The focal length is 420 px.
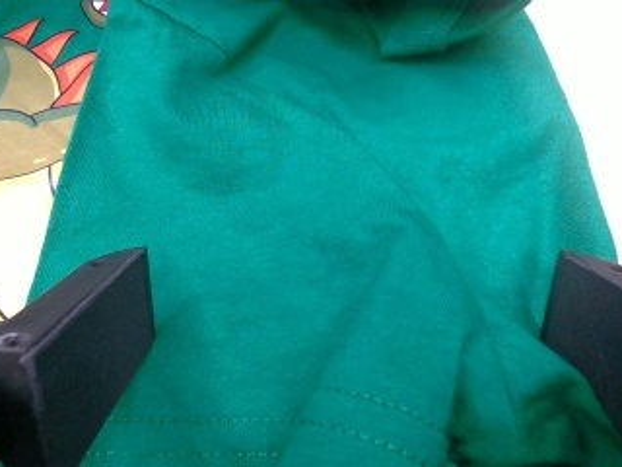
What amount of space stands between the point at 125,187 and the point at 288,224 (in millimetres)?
39

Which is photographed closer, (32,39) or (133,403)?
(133,403)

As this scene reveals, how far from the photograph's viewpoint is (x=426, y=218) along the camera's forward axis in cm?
9.7

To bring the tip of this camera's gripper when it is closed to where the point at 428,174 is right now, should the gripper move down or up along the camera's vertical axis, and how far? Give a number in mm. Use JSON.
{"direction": "up", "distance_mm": 21}

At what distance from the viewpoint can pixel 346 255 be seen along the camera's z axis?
0.094m

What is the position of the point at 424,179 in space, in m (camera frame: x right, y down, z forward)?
(0.028, -0.013, 0.103)

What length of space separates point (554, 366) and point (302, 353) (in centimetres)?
4.7

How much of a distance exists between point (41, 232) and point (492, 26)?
0.144m

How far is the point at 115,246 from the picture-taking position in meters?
0.093

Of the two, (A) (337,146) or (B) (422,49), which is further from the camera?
(B) (422,49)

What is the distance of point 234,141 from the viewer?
10.6 centimetres

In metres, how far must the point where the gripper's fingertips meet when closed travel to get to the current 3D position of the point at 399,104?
0.047

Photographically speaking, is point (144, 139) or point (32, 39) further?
point (32, 39)

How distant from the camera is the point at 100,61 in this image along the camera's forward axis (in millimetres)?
121

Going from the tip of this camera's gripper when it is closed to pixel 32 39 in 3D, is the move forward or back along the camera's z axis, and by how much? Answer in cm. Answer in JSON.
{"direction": "forward", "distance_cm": 2.2}

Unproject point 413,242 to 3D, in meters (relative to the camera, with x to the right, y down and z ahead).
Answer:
(0.023, 0.002, 0.094)

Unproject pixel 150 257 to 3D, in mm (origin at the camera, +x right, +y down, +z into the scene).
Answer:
(-35, 5, 92)

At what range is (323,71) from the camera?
12.6 centimetres

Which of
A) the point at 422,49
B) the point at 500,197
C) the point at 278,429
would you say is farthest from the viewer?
the point at 422,49

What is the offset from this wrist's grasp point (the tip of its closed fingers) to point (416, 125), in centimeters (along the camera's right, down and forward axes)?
(2.1, -3.5, 0.1)

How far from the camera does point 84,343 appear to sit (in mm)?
60

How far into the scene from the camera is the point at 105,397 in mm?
66

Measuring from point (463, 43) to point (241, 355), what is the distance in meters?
0.114

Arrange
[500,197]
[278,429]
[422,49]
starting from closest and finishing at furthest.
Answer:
1. [278,429]
2. [500,197]
3. [422,49]

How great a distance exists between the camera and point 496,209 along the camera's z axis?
0.321ft

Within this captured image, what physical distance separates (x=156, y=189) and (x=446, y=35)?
98 millimetres
